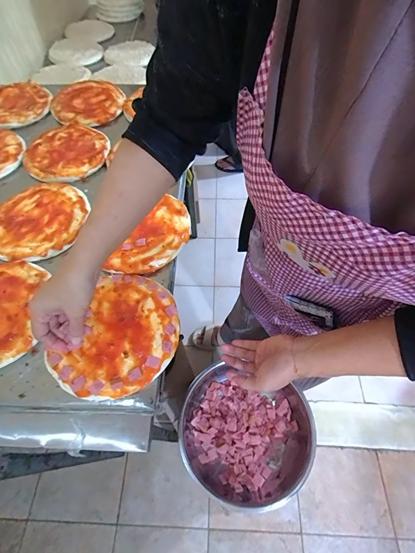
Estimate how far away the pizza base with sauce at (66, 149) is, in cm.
68.1
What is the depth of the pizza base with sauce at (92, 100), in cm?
79.3
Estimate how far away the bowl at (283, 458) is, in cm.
58.7
